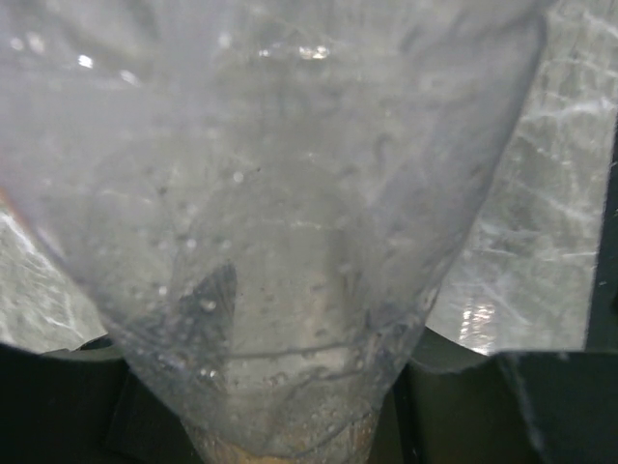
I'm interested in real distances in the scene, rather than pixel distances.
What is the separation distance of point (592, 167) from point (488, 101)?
0.075 metres

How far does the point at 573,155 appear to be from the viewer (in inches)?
9.11

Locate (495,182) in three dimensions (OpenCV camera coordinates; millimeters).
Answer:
(120, -33, 240)

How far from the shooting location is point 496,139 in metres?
0.246

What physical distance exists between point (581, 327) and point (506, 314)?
1.67 inches

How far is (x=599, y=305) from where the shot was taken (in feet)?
0.740

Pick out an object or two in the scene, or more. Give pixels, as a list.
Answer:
- clear bottle (309, 193)

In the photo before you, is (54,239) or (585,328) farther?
(54,239)

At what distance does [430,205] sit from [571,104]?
0.345 ft

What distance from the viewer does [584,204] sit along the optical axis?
0.228m

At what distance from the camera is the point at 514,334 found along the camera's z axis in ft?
0.762

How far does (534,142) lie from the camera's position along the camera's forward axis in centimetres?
23.6

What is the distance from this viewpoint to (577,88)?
233mm

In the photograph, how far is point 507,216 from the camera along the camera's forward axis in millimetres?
237

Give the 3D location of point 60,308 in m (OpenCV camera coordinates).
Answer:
(-0.201, 0.060, 0.303)

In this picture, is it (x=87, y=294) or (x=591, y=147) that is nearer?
(x=591, y=147)
